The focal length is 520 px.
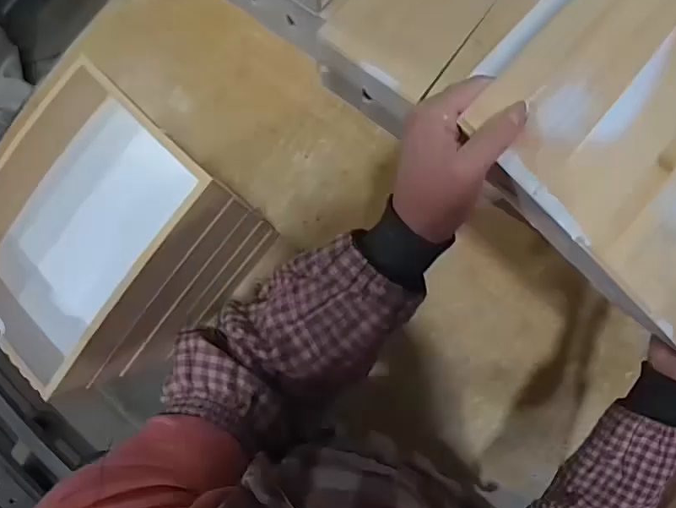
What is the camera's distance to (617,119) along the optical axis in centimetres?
27.1

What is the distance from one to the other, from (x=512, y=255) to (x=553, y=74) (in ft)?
1.20

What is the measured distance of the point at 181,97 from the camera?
61.6 cm

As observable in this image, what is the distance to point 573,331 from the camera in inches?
23.37

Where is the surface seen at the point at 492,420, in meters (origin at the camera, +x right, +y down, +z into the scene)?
(0.180, 0.206, 0.588)

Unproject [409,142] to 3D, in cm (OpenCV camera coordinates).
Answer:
(4.1, -6.4, 29.3)

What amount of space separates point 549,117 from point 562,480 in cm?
29.6

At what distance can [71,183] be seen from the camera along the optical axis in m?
0.37

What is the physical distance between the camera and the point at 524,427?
1.923 ft

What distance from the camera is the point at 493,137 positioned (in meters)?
0.26

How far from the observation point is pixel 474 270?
1.989ft

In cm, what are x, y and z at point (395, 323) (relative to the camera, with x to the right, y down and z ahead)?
(3.4, 4.3, 31.6)

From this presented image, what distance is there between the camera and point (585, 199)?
285 millimetres

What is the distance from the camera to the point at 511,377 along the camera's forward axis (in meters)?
0.59
